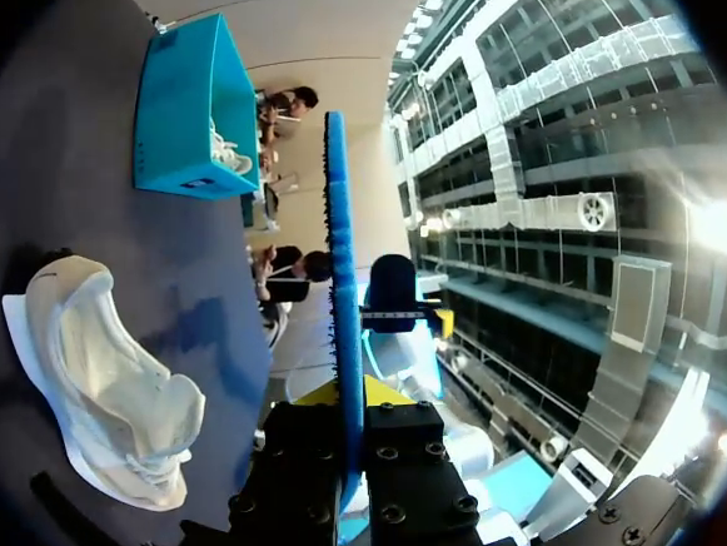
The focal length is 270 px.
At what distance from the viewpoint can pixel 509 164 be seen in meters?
3.859

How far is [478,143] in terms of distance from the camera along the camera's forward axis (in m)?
4.617

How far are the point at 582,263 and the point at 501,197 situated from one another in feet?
6.386

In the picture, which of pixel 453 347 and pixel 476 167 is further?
pixel 453 347

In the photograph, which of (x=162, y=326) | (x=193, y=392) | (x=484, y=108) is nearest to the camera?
(x=193, y=392)

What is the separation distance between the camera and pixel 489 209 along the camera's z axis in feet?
15.427

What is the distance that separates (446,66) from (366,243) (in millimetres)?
4953

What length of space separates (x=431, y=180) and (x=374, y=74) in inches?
197.84

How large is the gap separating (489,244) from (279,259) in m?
5.217

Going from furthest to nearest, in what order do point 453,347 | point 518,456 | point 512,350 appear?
1. point 453,347
2. point 512,350
3. point 518,456

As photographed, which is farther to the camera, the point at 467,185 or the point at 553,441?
the point at 467,185

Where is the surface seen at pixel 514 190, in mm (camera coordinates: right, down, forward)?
(2669, -1441, 3955)

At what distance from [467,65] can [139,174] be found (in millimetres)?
5652

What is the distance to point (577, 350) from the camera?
340.2 cm

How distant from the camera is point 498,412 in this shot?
16.854 feet

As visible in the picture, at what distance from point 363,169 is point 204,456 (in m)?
2.582

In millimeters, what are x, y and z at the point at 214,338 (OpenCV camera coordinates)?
(-337, 149, 520)

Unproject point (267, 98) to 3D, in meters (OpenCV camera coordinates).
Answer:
(-0.850, -1.573, 1.885)

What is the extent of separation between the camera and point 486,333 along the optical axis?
19.452 feet

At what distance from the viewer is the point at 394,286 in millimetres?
376

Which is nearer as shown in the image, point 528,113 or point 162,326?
point 162,326

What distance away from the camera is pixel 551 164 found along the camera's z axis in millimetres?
3486

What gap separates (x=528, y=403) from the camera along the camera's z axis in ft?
14.360
